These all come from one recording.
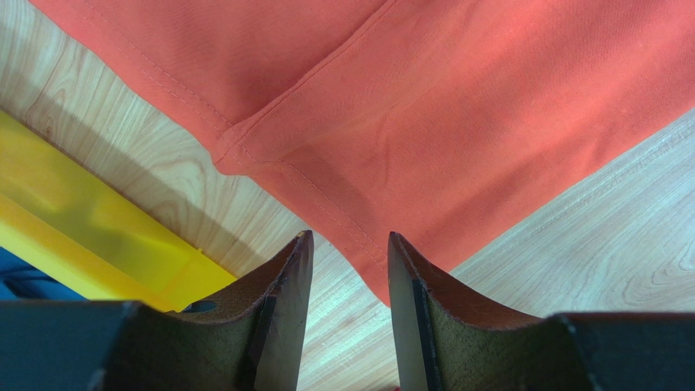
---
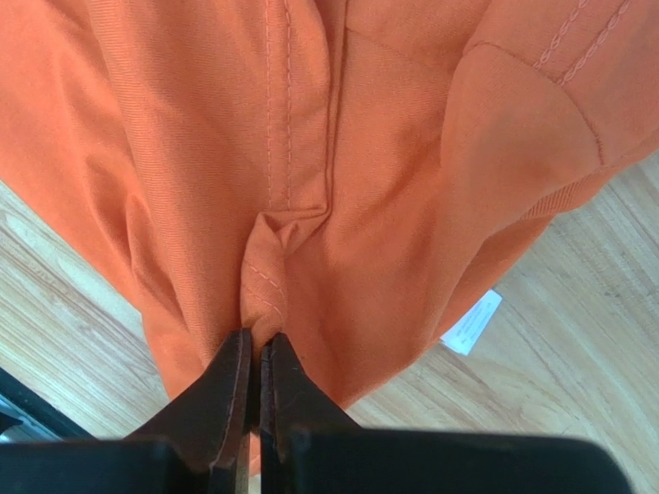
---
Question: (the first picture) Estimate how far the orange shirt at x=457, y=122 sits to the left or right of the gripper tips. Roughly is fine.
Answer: Roughly 5 cm to the right for the orange shirt at x=457, y=122.

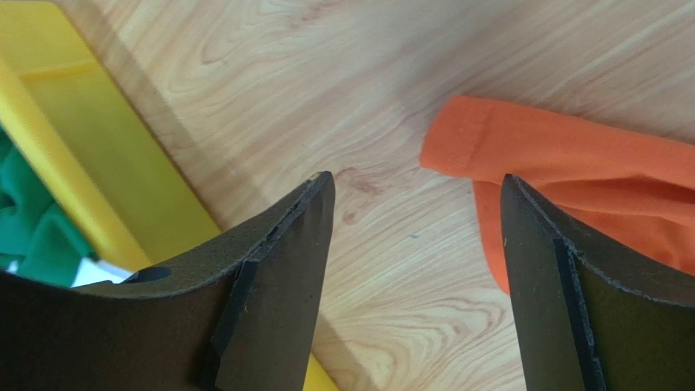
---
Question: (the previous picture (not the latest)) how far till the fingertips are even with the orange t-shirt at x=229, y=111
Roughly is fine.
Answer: 7 cm from the fingertips.

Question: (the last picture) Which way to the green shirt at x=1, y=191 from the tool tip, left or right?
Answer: The answer is left.

